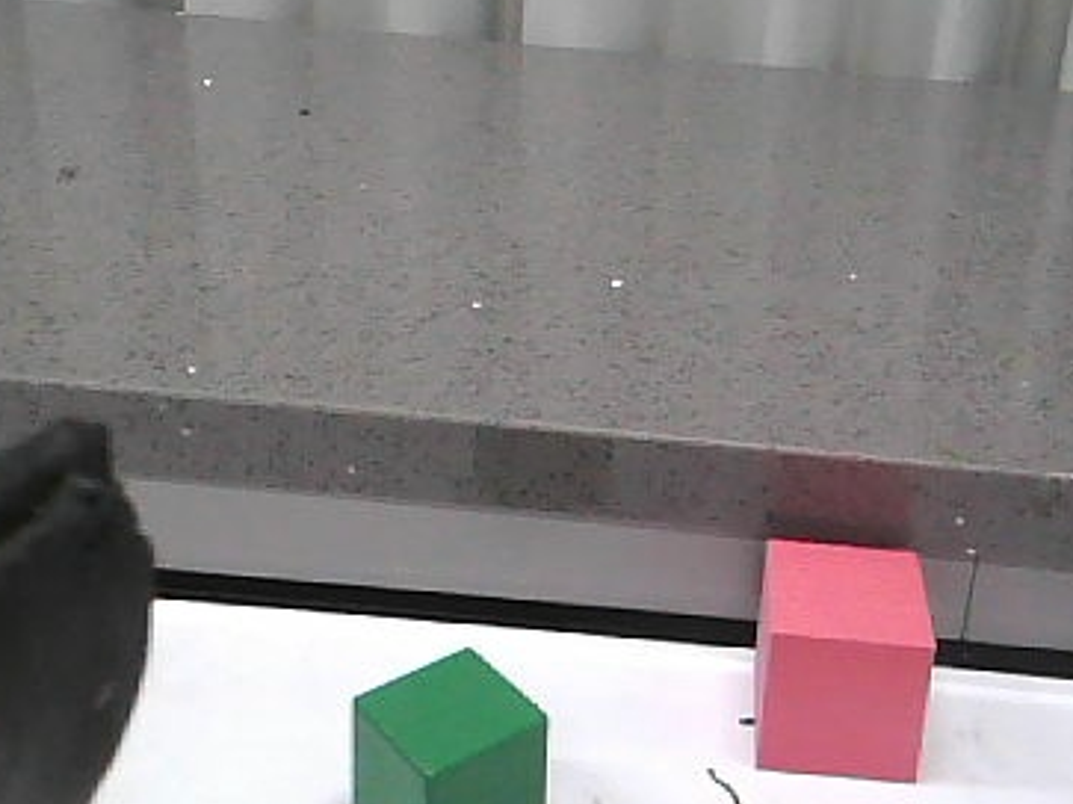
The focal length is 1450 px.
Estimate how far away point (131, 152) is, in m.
0.854
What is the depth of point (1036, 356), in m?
0.671
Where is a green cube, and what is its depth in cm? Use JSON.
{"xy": [447, 740], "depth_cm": 47.0}
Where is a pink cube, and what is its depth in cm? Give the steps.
Location: (849, 645)
Endpoints: (834, 772), (854, 548)
Size in pixels = √((854 - 834)² + (772 - 548)²) = 225 px
Physical size ≈ 8.1 cm
Distance = focal length · physical size / size in pixels = 1450 · 8.1 / 225 = 52.2 cm
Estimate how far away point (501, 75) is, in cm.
107.8
